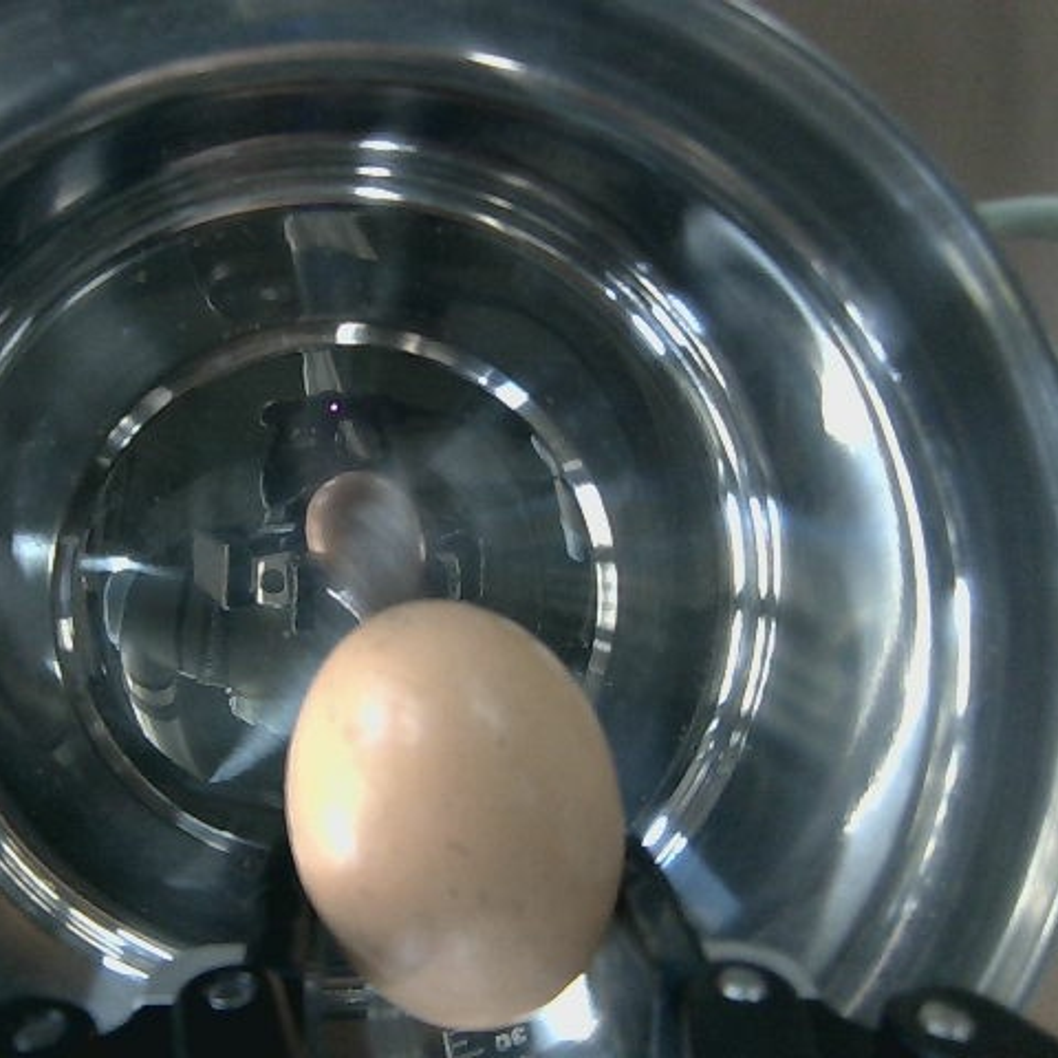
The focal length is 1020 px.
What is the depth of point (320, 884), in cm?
13.0
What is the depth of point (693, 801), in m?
0.229
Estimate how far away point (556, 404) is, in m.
0.241
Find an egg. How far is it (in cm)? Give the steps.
Pixel: (455, 821)
Endpoints: (341, 639), (570, 982)
Size in the image = √((570 − 341)² + (982 − 639)²) = 412 px
True size ≈ 5.4 cm
Distance from the camera = focal length × true size ÷ size in the image = 1020 × 5.4 ÷ 412 = 13.4 cm
